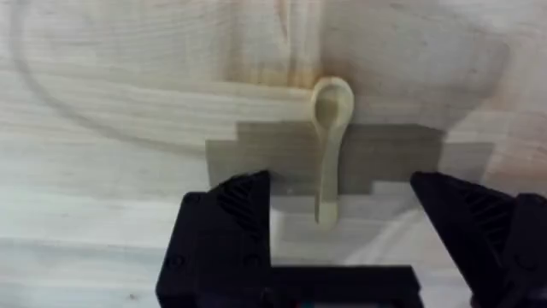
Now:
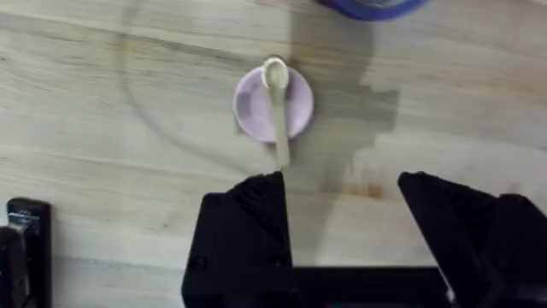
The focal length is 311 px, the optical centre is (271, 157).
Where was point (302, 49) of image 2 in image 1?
out of view
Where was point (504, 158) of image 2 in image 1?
out of view
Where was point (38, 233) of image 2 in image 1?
out of view
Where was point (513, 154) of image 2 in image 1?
out of view
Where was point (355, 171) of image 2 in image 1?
[290, 28]
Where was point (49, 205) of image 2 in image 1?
out of view
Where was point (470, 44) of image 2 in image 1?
out of view
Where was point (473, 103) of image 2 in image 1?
out of view
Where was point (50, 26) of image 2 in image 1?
out of view
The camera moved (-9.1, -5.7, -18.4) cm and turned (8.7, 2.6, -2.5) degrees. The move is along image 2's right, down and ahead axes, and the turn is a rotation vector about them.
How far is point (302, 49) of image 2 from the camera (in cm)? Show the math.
In image 1: out of view, so can't triangulate
Estimated depth ≈ 30.0 cm
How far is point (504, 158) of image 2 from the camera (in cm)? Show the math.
In image 1: out of view, so can't triangulate
Estimated depth ≈ 35.2 cm
